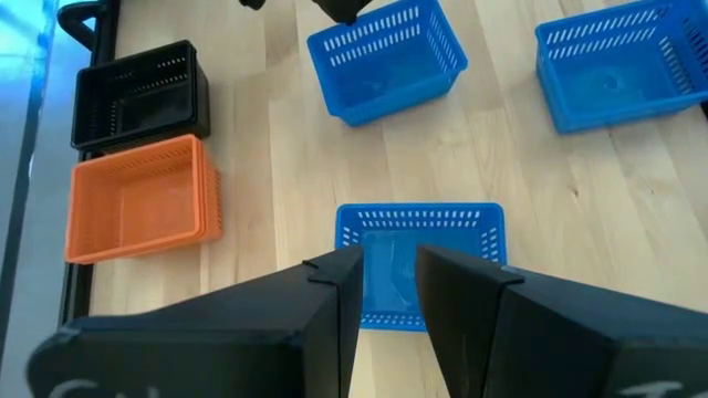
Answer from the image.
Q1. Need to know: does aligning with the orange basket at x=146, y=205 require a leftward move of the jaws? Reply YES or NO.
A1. YES

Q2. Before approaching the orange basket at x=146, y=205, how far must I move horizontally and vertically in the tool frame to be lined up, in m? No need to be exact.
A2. left by 0.27 m, down by 0.10 m

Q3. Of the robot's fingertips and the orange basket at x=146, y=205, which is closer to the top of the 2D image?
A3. the orange basket at x=146, y=205

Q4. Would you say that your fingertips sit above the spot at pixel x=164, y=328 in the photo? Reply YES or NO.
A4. YES

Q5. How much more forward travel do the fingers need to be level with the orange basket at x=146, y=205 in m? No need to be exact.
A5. 0.32 m

